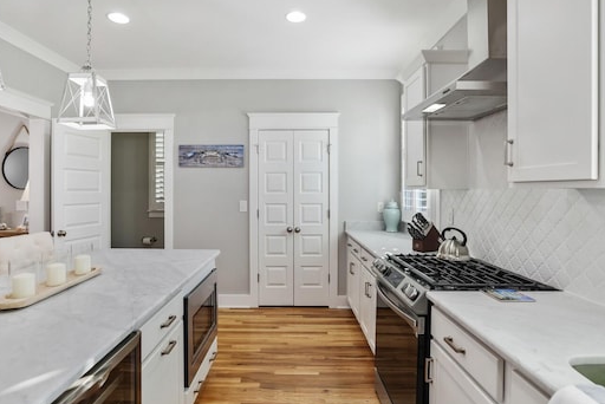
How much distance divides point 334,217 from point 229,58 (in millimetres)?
2109

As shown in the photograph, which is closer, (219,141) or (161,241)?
(219,141)

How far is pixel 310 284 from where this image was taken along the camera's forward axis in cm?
408

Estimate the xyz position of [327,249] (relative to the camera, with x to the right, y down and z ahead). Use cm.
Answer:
(29, 56, 408)

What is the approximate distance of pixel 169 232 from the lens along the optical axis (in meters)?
4.07

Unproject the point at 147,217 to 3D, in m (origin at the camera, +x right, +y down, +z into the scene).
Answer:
(-2.14, 0.22, 4.71)

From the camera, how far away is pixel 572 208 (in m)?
1.58

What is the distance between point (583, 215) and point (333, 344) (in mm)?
2212

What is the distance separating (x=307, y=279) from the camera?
4077 millimetres

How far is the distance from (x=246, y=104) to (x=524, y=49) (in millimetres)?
3140

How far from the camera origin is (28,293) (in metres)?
1.30

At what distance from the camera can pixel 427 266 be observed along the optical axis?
2069 mm

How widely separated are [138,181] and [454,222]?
4.00m

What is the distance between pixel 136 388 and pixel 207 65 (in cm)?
348

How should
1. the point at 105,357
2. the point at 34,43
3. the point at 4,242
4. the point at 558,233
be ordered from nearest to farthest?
the point at 105,357
the point at 558,233
the point at 4,242
the point at 34,43

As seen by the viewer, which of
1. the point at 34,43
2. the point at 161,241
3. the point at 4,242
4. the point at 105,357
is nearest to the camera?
the point at 105,357

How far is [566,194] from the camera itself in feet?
5.30

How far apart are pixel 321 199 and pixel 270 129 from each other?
101 centimetres

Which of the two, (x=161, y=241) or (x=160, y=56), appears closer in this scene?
(x=160, y=56)

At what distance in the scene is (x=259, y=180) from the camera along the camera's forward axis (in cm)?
402

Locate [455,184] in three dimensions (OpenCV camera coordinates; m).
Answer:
(1.09, -0.12, 2.51)

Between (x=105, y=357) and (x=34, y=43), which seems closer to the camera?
(x=105, y=357)

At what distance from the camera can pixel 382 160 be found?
4102mm
